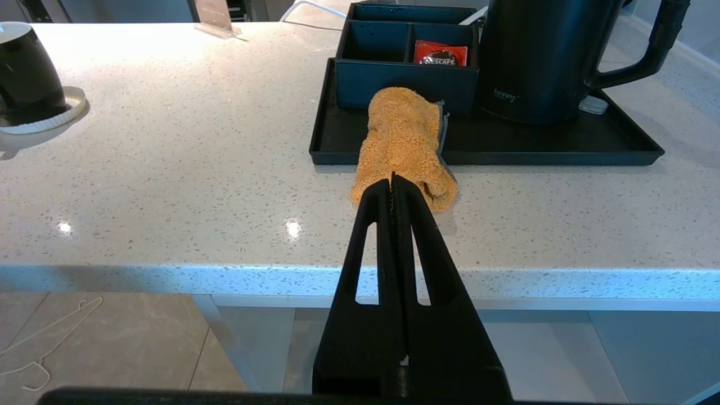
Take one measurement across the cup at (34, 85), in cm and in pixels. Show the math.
Real size ≈ 10.0 cm
Endpoints: (34, 30), (34, 121)
Size in pixels = 121 - 30 = 91 px
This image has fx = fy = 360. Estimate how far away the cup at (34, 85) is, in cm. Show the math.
Distance = focal length × real size / size in pixels = 360 × 10.0 / 91 = 39.6 cm
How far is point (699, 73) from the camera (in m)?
0.480
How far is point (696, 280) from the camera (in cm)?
27.2
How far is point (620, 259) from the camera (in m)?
0.274
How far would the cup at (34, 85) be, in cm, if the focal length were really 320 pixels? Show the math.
Distance = focal length × real size / size in pixels = 320 × 10.0 / 91 = 35.2 cm
